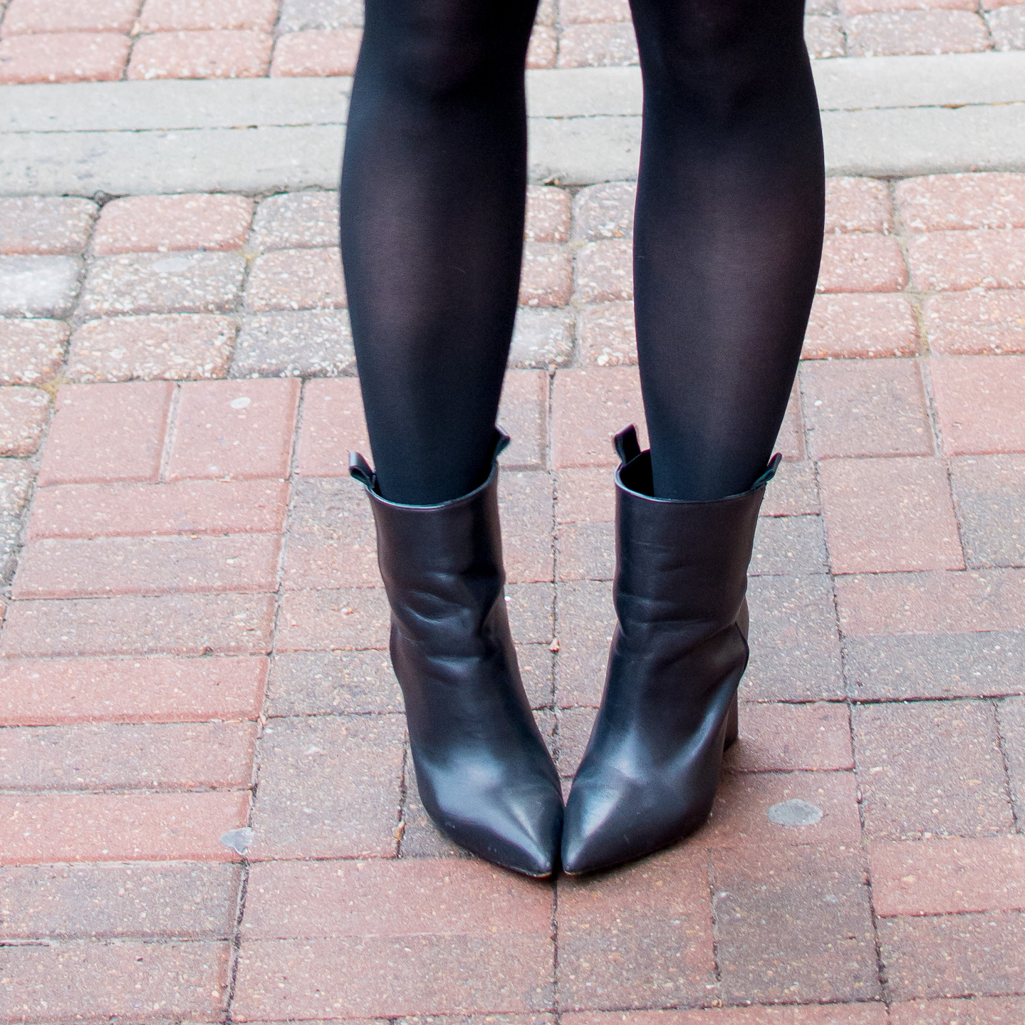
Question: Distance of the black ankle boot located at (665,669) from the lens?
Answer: 1.99 m.

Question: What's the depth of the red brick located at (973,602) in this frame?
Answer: 2.22 m.

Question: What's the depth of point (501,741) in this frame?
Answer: 2.01 m.

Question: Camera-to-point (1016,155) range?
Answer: 2.75 m.

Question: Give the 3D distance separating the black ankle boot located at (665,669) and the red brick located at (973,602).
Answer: 0.34 m.

